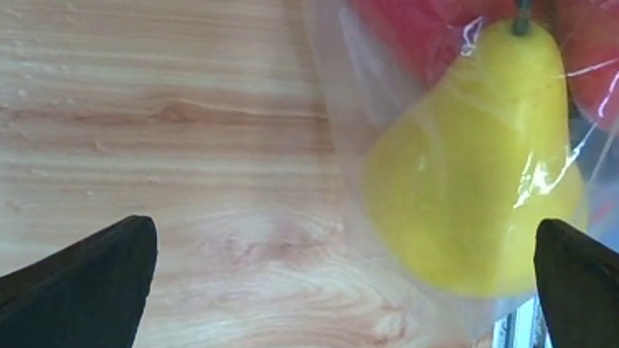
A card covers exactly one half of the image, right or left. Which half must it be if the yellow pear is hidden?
Right.
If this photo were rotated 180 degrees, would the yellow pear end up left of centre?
Yes.
